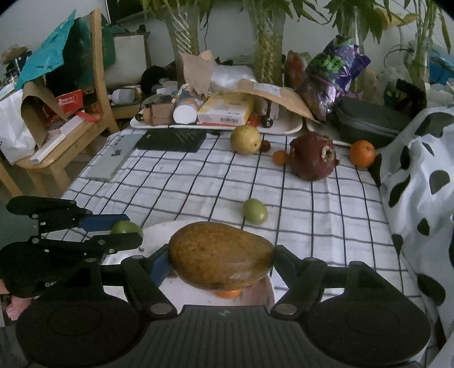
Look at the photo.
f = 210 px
Question: If the large brownish mango located at 221,255 is handed over to where the dark red pomegranate located at 312,158 sits, which way does it travel in the image, right or left?
Answer: right

Question: Is a leftward sweep from the image centre the one that risks meeting the bigger orange located at 362,153?
Answer: no

Question: Rebuilding this photo as paper cutout layers, should the bigger orange located at 362,153 be placed behind the large brownish mango located at 221,255?
Answer: yes

Question: On a mirror-reversed display of this view, which side of the tiny orange fruit located at 281,157 would the bigger orange located at 362,153 show up on, right or left?
Answer: left

Question: Imagine walking toward the camera from a point far beyond both objects along its line of sight. Which would you reach second, the large brownish mango located at 221,255 or the yellow pear-like fruit located at 245,139?
Answer: the large brownish mango

